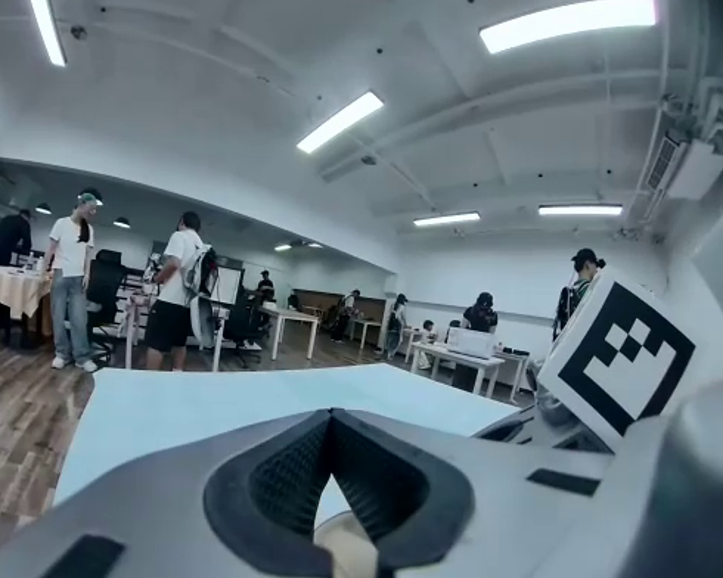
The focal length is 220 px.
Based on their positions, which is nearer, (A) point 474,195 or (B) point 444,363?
(A) point 474,195

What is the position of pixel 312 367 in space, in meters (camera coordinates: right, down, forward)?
(-0.674, 1.109, 2.937)

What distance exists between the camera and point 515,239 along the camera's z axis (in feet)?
13.681

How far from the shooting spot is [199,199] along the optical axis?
2476 mm

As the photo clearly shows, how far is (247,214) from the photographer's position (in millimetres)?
2996

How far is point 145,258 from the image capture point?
407.9 cm

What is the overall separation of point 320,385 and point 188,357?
2.426 m

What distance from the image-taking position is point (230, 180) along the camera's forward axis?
2754mm

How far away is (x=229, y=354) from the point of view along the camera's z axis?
2543mm

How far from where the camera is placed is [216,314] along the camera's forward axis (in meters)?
1.898

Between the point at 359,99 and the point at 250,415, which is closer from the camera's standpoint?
the point at 250,415

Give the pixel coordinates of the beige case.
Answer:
(348, 556)

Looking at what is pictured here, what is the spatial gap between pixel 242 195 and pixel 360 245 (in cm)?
256.6

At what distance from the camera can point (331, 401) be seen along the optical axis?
55.7 centimetres

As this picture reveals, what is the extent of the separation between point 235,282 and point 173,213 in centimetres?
437.9

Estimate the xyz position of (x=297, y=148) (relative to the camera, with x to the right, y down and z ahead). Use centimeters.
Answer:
(-102.0, -243.1, 337.0)

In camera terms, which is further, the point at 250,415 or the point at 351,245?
the point at 351,245

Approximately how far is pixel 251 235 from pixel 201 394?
5.627 metres
